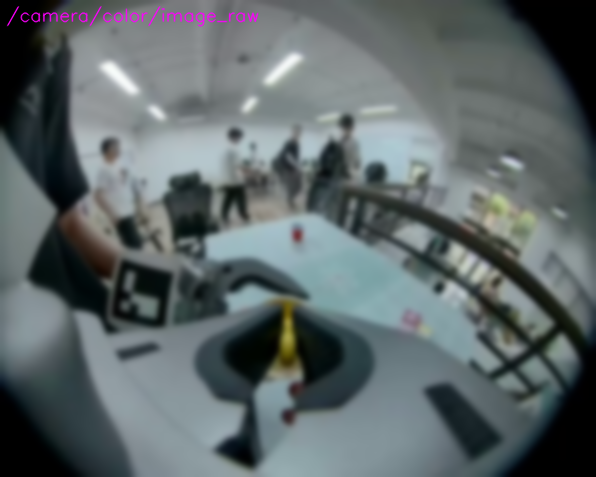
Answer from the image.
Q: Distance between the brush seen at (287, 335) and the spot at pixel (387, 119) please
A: About 5.830 m.
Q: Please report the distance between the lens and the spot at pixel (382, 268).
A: It's roughly 0.568 m from the lens.
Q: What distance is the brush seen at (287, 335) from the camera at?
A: Looks like 0.094 m.
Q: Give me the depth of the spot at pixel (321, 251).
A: It's 0.686 m away.
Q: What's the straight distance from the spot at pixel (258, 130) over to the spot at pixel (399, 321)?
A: ~6.416 m
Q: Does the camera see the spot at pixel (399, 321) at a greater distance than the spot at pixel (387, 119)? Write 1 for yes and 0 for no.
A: 0
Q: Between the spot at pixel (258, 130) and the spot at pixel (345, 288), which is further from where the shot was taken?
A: It's the spot at pixel (258, 130).
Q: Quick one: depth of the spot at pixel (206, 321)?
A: About 0.072 m from the camera.
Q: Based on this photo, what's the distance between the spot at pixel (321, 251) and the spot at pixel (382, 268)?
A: Roughly 0.300 m.
